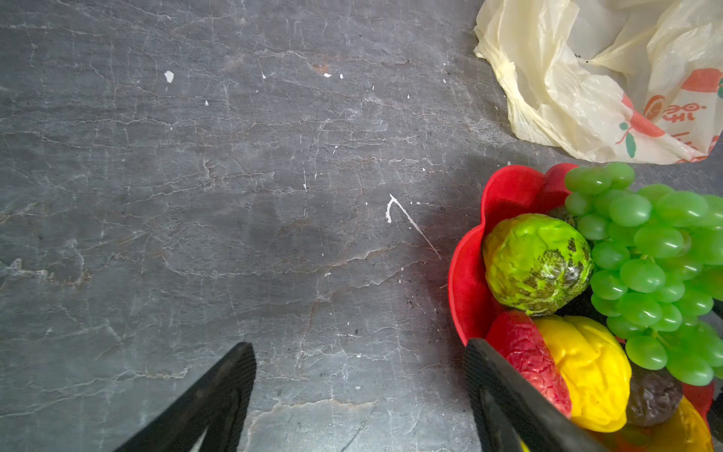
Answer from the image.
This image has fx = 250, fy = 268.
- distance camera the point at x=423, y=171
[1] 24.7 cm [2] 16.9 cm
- 1
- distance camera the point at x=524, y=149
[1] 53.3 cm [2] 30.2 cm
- 2
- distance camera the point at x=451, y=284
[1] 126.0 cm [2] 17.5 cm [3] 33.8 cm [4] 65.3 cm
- 2
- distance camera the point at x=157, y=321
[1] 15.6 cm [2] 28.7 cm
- 1
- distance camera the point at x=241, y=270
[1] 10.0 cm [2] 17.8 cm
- 2
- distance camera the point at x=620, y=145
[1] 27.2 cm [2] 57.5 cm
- 1
